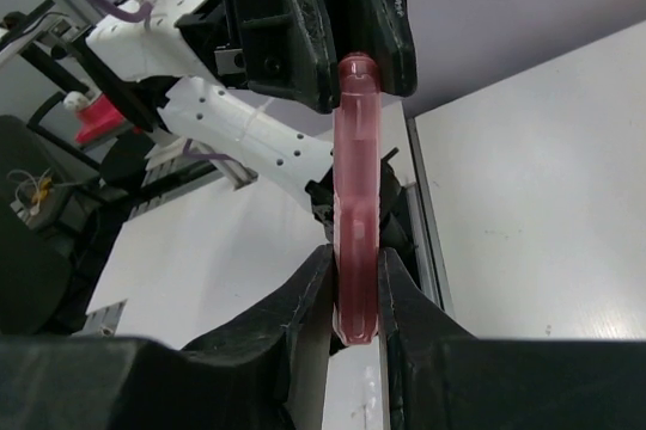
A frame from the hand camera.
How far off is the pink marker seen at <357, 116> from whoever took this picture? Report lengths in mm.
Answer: 127 mm
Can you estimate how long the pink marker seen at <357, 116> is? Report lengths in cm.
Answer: 8.3 cm
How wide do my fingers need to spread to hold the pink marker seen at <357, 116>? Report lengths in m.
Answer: 0.012 m
